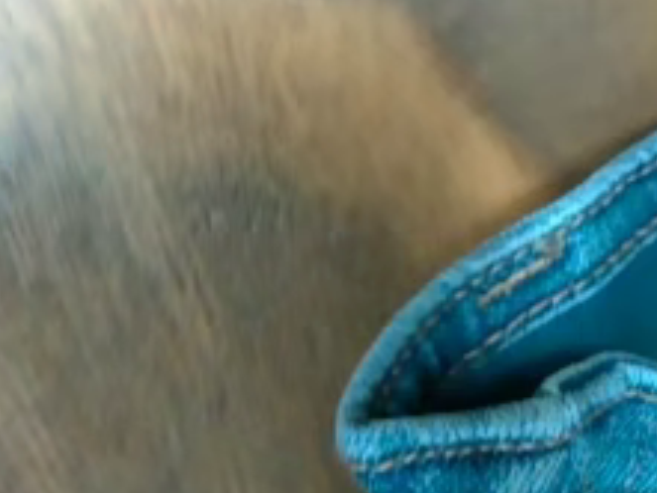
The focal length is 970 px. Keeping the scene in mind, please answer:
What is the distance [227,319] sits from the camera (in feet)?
0.403

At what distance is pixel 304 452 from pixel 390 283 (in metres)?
0.025

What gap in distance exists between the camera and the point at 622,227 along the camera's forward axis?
110mm

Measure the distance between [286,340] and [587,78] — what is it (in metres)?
0.050

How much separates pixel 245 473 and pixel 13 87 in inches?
2.18

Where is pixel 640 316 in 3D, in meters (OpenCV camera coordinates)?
(0.038, 0.008, 0.112)

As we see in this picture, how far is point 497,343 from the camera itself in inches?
4.33

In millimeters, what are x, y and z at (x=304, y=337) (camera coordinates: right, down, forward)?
(-2, 11, 124)

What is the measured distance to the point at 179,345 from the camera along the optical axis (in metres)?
0.123

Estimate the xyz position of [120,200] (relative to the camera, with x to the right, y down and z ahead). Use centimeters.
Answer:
(-2.4, -0.6, 11.8)

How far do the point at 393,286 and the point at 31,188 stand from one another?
44mm

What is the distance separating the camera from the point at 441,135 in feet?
0.388

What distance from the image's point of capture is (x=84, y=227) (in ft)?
0.390

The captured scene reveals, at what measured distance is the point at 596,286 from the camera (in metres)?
0.111

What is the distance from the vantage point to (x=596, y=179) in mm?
114

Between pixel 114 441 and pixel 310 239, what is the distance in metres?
0.035

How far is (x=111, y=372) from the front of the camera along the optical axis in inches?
4.88

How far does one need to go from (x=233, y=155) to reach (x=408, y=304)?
2.7cm
